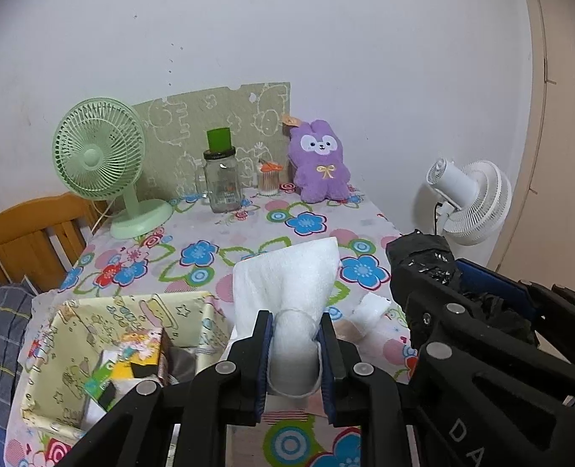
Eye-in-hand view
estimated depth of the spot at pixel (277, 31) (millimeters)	511
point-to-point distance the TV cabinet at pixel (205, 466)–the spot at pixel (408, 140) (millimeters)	Not in frame
